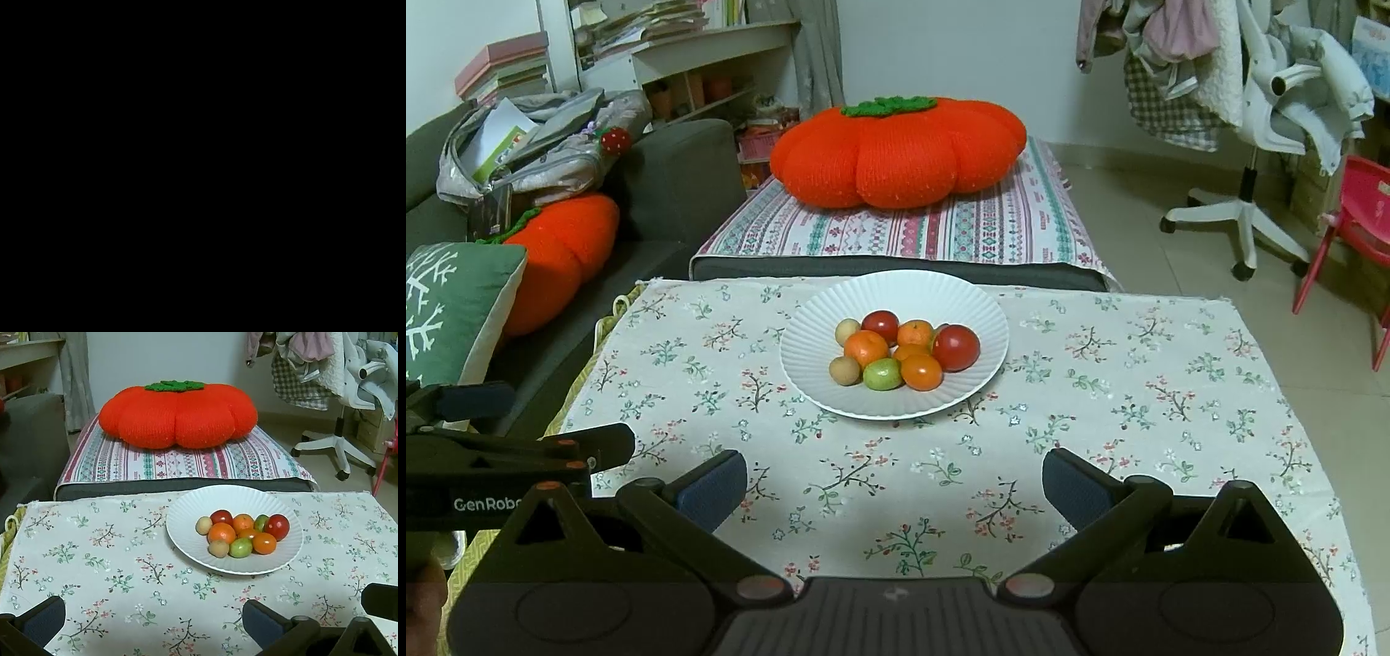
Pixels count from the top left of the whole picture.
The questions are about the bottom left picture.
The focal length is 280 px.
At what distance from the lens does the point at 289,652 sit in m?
0.07

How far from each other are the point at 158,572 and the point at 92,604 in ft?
0.34

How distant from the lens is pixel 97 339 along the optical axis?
66.82 inches

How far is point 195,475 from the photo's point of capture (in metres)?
0.54

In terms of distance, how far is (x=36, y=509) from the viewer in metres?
0.43

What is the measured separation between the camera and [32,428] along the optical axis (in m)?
0.52

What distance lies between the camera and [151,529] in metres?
0.45

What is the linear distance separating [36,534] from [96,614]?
0.18m

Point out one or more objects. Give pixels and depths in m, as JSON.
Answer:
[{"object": "large orange pumpkin cushion", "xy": [177, 413], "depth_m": 0.527}, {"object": "white ribbed plate", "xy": [188, 512], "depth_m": 0.453}, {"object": "green fruit", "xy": [240, 548], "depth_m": 0.381}]

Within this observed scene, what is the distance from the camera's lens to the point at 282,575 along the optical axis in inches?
15.05

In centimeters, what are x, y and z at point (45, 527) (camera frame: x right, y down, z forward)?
(-25.3, 5.0, 40.6)

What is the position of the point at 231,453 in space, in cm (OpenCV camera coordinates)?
(7.0, -8.8, 59.0)

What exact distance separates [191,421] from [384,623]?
47.6 centimetres

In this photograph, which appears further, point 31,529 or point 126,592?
point 31,529

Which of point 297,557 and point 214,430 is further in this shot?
point 214,430

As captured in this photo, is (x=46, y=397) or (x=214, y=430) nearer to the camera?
(x=214, y=430)

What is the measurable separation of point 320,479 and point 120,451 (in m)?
1.15

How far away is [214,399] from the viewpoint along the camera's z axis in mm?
563
